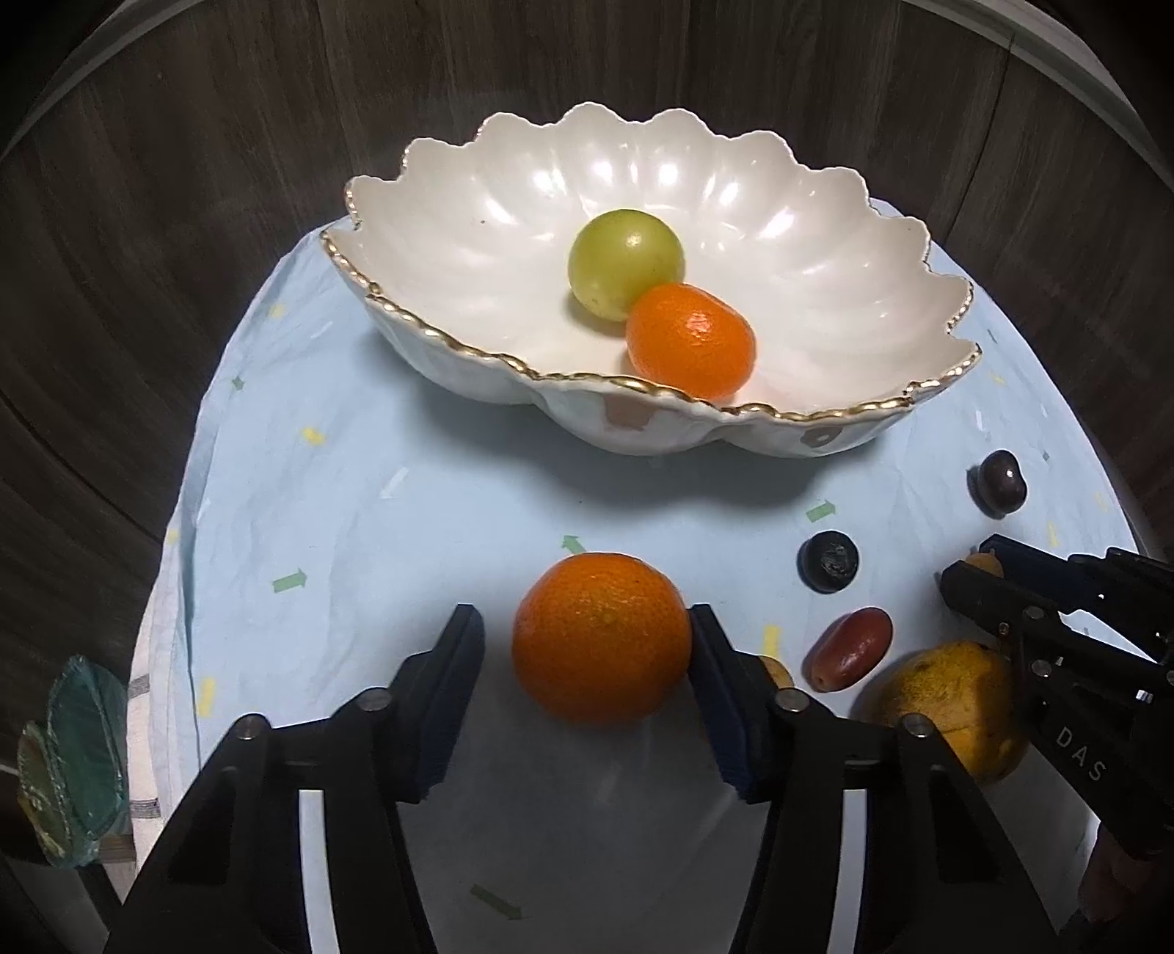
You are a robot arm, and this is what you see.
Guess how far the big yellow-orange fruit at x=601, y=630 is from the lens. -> 95mm
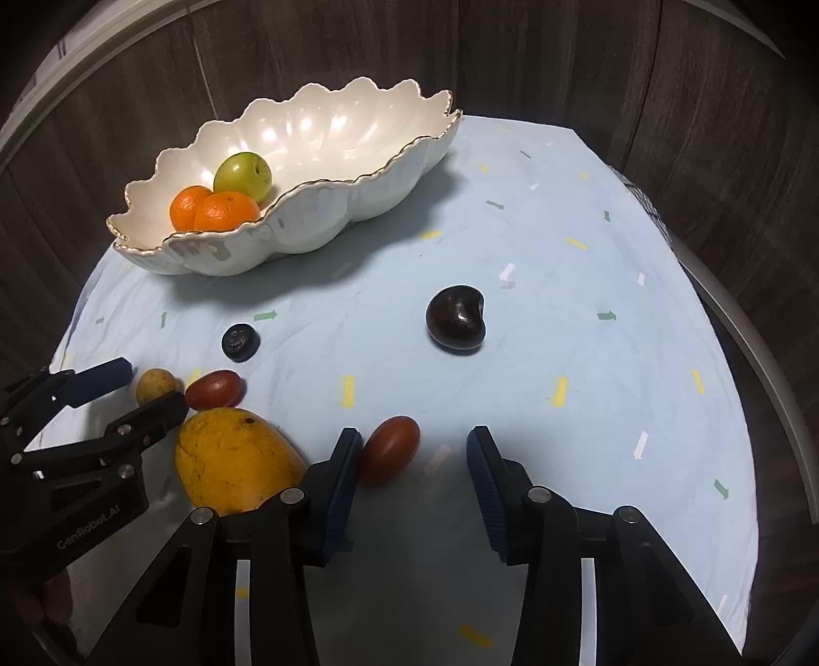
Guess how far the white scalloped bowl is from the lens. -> 253mm
